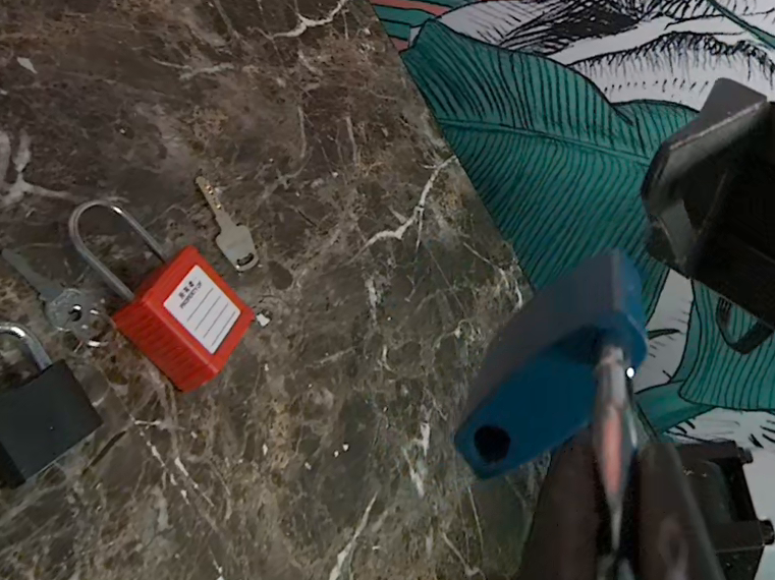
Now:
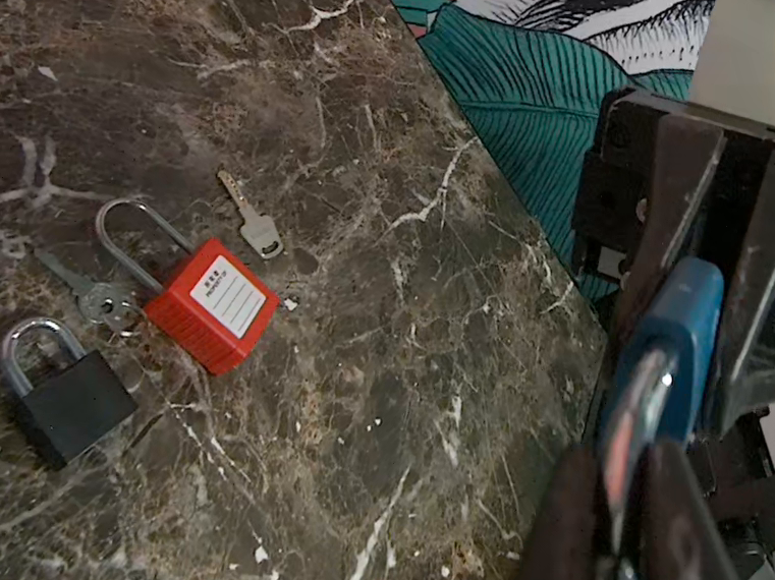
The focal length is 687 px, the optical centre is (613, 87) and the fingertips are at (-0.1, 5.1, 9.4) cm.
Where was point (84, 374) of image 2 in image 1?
[47, 385]
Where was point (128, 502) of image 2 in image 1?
[85, 524]
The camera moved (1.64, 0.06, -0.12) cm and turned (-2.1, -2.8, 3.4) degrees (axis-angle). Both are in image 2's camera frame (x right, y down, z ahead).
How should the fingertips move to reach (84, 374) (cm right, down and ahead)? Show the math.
In image 1: (47, 385)
Lens distortion: small
Without the rotation = (47, 385) rotated by (2.1, 2.8, -3.4) degrees = (126, 375)
Shift in x = 126 − 84 = 42 px
Pixels from centre = 126 − 613 = -487 px
Depth = (focal length × move right − pixels from centre × move ahead) / shift = (687 × 1.64 − (-487) × (-0.12)) / 42 = (1126.68 − 58.44) / 42 = 1068.24 / 42 = 25.4 cm
Right of the camera ≈ -19.6 cm
Down from the camera ≈ 10.0 cm
Offset = (right, down, depth) − fingertips = (-19.6, 10.0, 25.4) − (-0.1, 5.1, 9.4) = (-19.5, 4.9, 16.0) cm
Would the fingertips close on that exact spot? no
